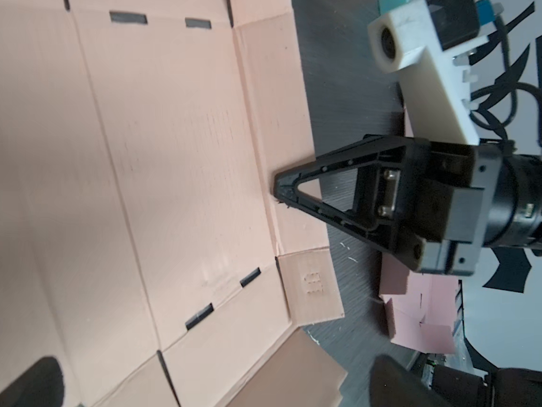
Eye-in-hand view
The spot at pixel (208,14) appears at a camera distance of 17.9 centimetres.
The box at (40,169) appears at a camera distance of 10.7 centimetres.
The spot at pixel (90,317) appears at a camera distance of 12.3 centimetres.
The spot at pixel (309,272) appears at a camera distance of 23.3 centimetres.
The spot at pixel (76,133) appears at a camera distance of 11.8 centimetres.
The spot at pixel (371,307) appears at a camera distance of 37.1 centimetres.
